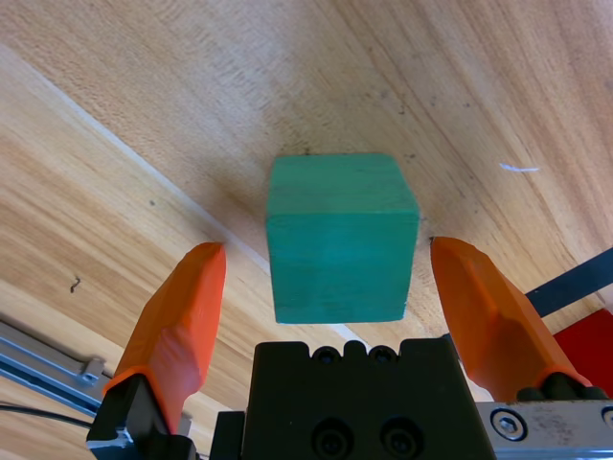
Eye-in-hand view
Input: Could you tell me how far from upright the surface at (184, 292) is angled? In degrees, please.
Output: 5°
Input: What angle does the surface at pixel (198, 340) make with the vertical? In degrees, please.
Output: 0°
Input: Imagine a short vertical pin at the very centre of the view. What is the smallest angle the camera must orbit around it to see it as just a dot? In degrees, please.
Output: 33°
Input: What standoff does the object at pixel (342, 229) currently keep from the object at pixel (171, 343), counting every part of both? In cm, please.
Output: 2.0 cm
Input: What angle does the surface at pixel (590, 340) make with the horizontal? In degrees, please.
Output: 89°
